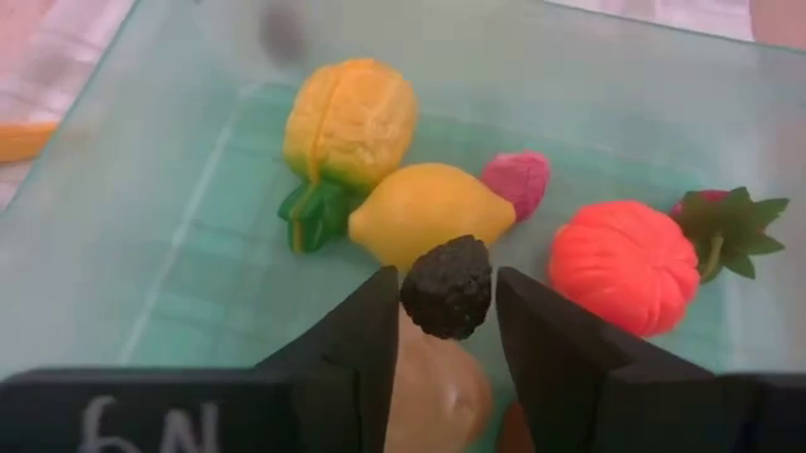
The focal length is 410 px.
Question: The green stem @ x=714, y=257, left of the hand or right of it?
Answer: right

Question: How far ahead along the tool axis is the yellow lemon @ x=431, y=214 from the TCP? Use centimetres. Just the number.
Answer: 4.1

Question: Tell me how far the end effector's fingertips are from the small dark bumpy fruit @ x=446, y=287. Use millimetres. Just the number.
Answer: 7

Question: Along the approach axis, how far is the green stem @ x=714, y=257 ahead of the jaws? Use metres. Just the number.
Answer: 0.042

